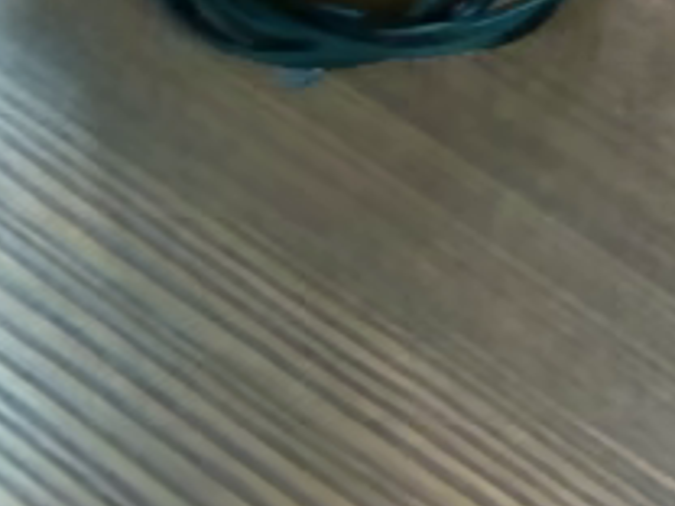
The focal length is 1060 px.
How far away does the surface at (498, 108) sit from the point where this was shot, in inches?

Close to 10.3 inches.

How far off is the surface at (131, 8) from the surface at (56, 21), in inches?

approx 0.8 inches

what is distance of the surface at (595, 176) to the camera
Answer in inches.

The depth is 10.3 inches.

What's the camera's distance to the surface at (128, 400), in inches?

Estimated at 10.9 inches.

